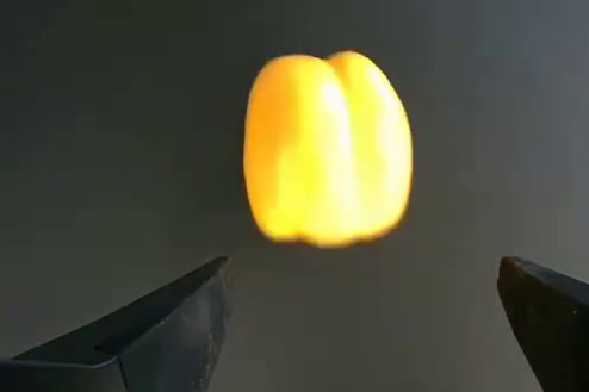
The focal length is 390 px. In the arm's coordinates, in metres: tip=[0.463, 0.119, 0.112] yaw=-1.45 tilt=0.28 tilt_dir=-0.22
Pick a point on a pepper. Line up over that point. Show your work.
Pepper: pixel (327, 148)
Where the gripper would land: (339, 227)
Offset right in the picture ≈ -0.012 m
Offset up in the picture ≈ 0.039 m
Picture right, in the arm's axes = (cos(yaw), sin(yaw)) = (cos(-1.45), sin(-1.45)) = (0.121, -0.993)
Picture up, in the arm's axes = (-sin(yaw), cos(yaw)) = (0.993, 0.121)
Move = offset right * picture right + offset up * picture up = -0.012 * (0.121, -0.993) + 0.039 * (0.993, 0.121) = (0.037, 0.017) m
Goal = tip + move = (0.463, 0.119) + (0.037, 0.017) = (0.500, 0.136) m
Distance to move = sqrt(0.037^2 + 0.017^2) = 0.041 m
Already lined up (within 0.02 m)? 0.041 >= 0.02, so no
